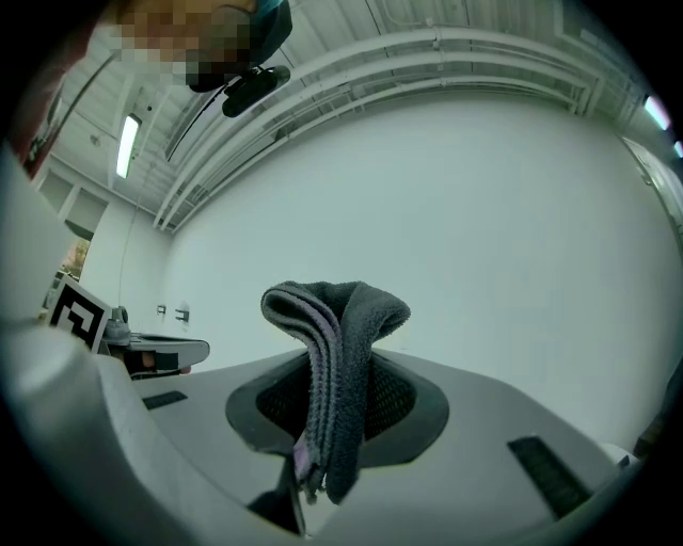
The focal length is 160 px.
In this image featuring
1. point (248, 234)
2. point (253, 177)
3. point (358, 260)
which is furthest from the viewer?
point (253, 177)

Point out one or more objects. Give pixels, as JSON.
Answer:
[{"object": "folded dark grey terry cloth", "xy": [342, 309]}]

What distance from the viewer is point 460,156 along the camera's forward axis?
55.9 cm

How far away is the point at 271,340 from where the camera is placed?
0.638 meters

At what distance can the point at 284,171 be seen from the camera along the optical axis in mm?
1051

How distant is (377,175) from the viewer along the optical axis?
708 mm

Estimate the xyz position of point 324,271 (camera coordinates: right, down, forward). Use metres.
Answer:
(-0.071, 0.009, 0.651)

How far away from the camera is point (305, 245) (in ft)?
2.417

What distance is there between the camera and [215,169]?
1.306 metres

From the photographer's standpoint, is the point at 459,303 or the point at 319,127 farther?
the point at 319,127

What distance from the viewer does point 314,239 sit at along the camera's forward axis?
72.9cm

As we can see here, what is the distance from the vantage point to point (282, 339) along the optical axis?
0.621m

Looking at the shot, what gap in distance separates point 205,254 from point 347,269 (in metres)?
1.417

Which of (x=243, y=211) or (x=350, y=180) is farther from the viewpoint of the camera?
(x=243, y=211)

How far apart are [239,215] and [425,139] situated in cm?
136.4

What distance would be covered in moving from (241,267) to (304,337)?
1.013 m

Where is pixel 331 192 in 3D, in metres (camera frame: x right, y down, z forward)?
(-0.058, -0.398, 0.788)

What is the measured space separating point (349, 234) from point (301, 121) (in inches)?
49.32
